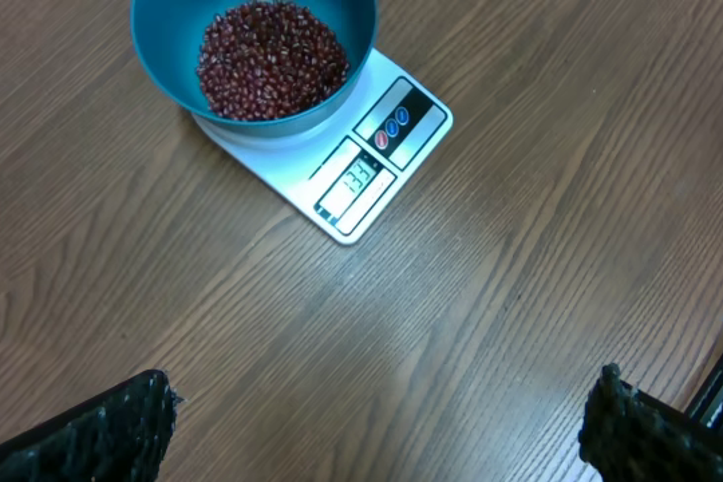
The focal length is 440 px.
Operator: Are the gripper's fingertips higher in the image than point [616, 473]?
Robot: yes
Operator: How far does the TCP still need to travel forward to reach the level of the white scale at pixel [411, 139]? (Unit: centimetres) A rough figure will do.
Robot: 30 cm
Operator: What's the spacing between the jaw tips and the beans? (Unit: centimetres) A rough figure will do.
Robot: 31 cm
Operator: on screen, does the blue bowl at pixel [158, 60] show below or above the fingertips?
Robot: above
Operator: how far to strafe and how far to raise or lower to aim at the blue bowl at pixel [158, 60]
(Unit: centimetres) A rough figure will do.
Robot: left 16 cm, then up 5 cm
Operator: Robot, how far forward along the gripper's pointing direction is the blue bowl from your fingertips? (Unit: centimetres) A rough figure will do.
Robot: 25 cm
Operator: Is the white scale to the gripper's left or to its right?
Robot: right
